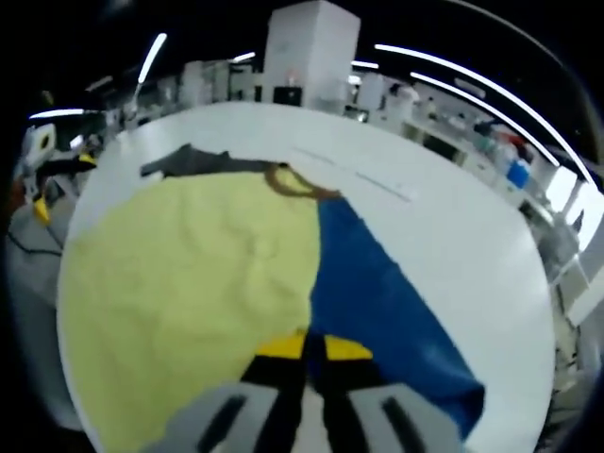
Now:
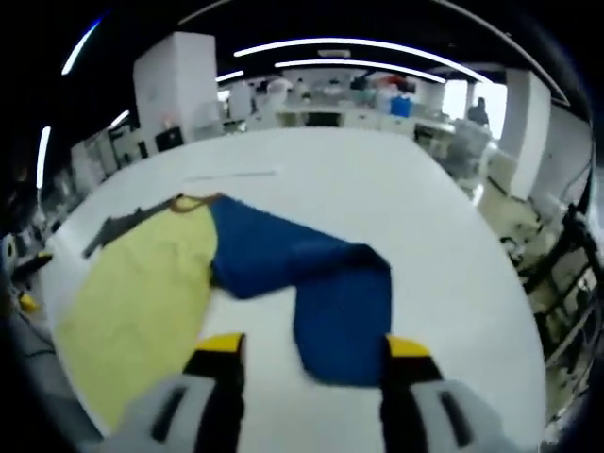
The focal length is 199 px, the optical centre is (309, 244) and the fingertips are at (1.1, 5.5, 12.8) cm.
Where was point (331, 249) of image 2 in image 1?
[457, 379]
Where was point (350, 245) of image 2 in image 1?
[473, 383]
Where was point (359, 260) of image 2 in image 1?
[466, 399]
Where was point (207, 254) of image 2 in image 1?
[296, 289]
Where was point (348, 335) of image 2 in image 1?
out of view
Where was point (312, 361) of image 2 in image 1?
out of view
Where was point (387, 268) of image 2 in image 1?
[479, 413]
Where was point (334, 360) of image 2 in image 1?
out of view
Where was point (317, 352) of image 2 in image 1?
out of view
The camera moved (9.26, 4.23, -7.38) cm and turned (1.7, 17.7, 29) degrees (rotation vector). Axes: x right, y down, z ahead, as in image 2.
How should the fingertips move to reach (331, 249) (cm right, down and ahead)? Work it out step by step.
Match in image 1: (457, 379)
Lens distortion: too large to triangulate
Depth ≈ 21.0 cm
Right of the camera = (x - centre x) * depth / focal length = (331 - 309) * 21.0 / 199 = 2.3 cm
Down from the camera = (y - centre y) * depth / focal length = (249 - 244) * 21.0 / 199 = 0.5 cm
Offset = (right, down, depth) - fingertips = (2.3, 0.5, 21.0) - (1.1, 5.5, 12.8) = (1.2, -5.0, 8.2) cm
Would the fingertips close on that exact spot? no
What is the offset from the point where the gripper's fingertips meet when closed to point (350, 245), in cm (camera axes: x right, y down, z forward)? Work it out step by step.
Match in image 1: (473, 383)
Lens distortion: too large to triangulate
Depth ≈ 20.8 cm
Right of the camera = (x - centre x) * depth / focal length = (350 - 309) * 20.8 / 199 = 4.3 cm
Down from the camera = (y - centre y) * depth / focal length = (245 - 244) * 20.8 / 199 = 0.1 cm
Offset = (right, down, depth) - fingertips = (4.3, 0.1, 20.8) - (1.1, 5.5, 12.8) = (3.2, -5.4, 8.0) cm
Would the fingertips close on that exact spot? no
